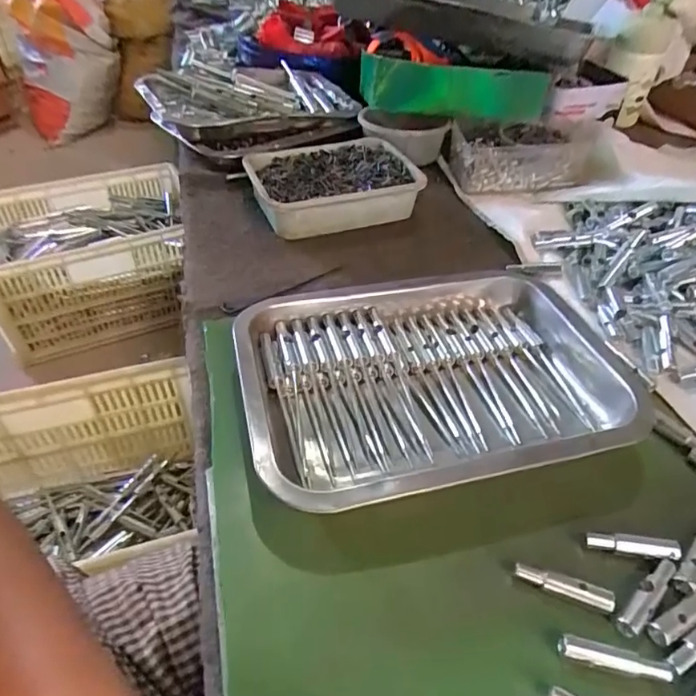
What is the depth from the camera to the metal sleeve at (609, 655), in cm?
26.1
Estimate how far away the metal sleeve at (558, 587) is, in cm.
28.5
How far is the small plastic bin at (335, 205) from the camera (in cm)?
58.7
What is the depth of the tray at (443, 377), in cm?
37.5
